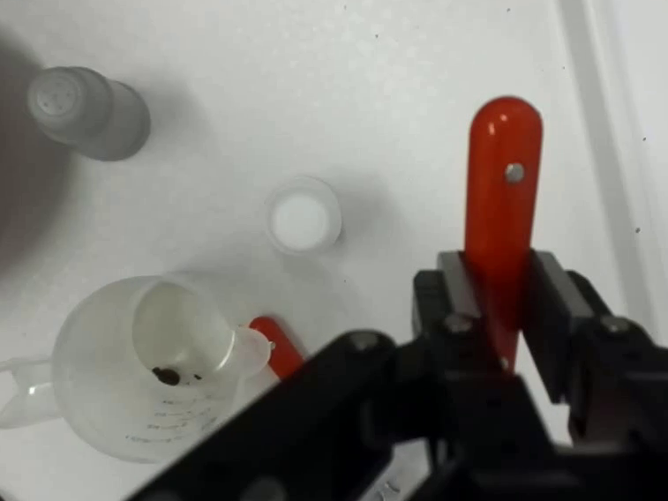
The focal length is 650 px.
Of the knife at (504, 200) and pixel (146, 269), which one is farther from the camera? That's pixel (146, 269).
